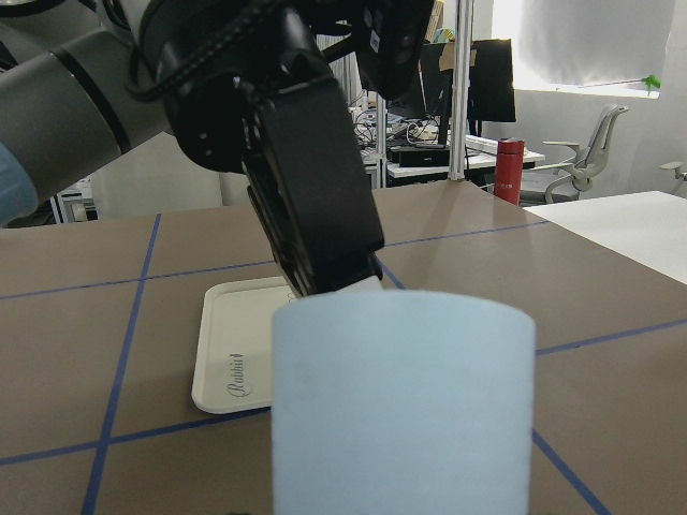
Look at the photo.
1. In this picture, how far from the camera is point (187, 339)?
It's 26.1 inches away.
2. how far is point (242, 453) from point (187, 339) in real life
Straight line: 9.4 inches.
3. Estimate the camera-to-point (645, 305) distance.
27.1 inches from the camera.
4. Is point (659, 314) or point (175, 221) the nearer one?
Pretty sure it's point (659, 314).
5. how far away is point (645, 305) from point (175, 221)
That's roughly 37.0 inches.
